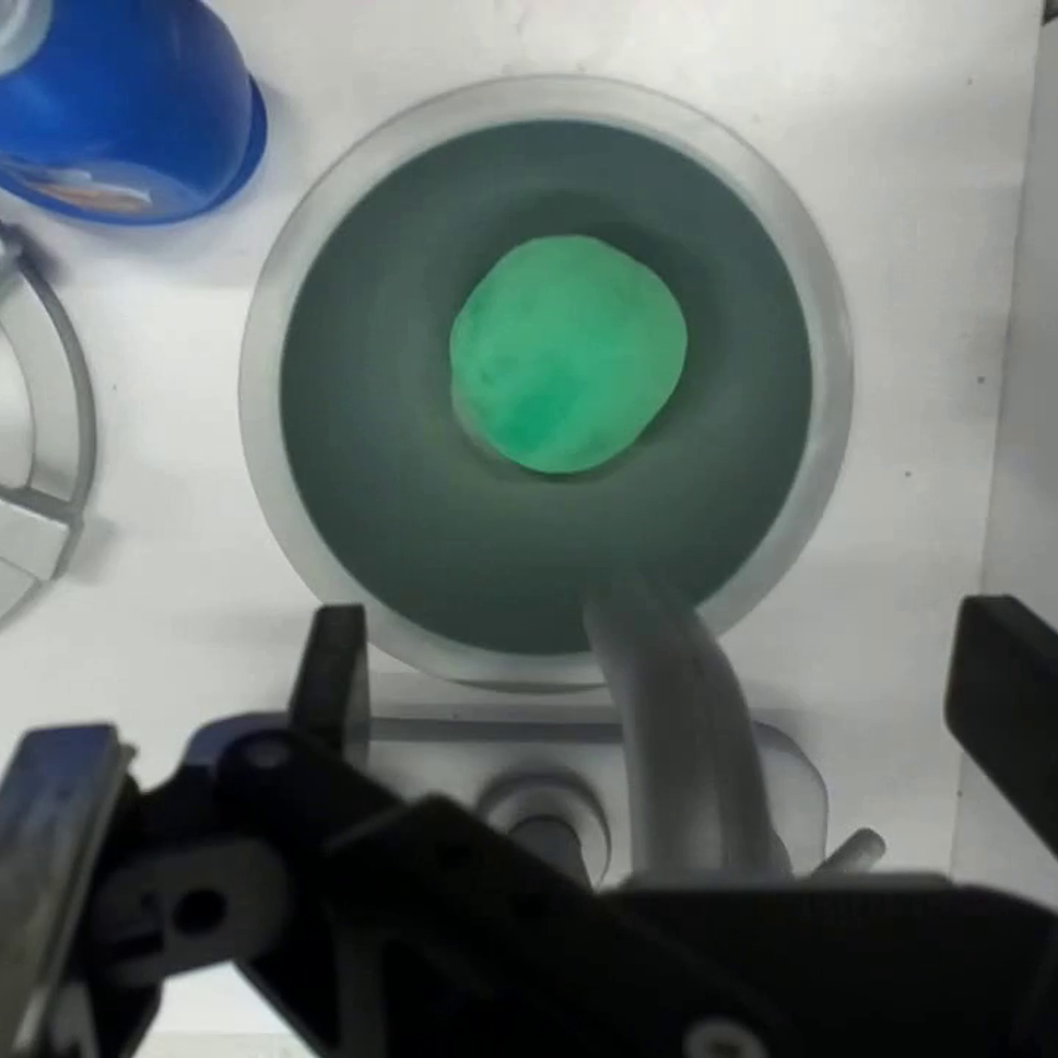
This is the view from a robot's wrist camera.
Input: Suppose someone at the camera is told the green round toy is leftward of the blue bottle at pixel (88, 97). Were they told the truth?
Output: no
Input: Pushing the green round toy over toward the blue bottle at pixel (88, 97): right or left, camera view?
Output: left
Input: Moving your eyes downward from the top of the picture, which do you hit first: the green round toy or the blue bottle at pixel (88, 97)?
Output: the blue bottle
